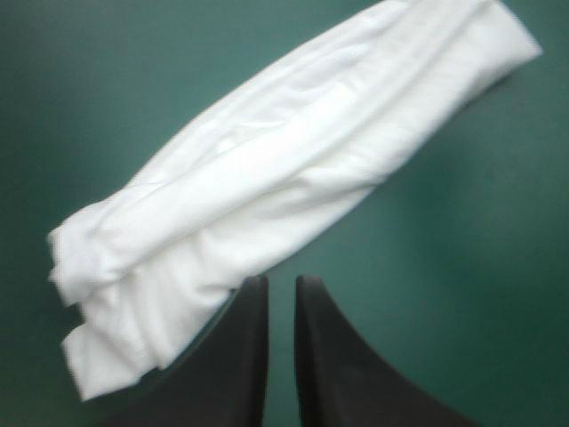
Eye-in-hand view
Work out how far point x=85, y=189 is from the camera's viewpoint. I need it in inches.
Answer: 13.7 inches
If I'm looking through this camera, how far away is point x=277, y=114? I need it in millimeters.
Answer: 386 millimeters
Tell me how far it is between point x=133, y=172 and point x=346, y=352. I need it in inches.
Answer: 12.3 inches
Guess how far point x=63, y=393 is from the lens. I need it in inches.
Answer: 12.1 inches
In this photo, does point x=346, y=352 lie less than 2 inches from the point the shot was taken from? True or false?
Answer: false
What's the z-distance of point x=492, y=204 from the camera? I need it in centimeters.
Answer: 39.4 centimeters
